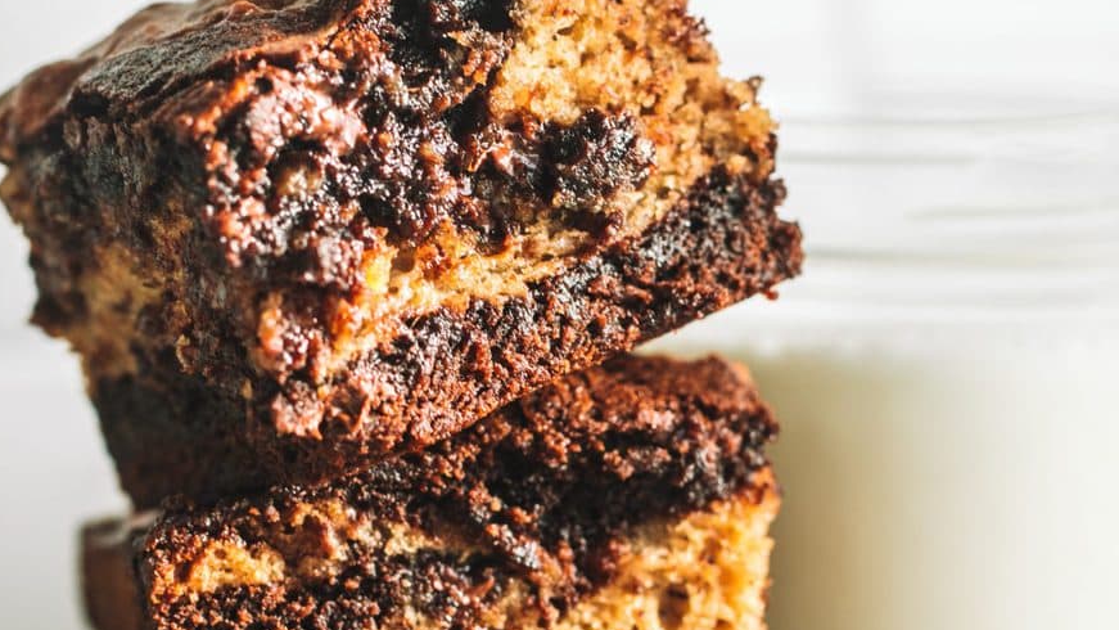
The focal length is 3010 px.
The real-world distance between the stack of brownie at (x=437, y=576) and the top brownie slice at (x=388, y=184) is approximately 1.4in.
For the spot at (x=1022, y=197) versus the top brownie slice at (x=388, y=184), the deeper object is the spot at (x=1022, y=197).
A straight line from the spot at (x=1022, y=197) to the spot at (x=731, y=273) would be 1.6in long.
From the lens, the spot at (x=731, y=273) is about 10.4in away.
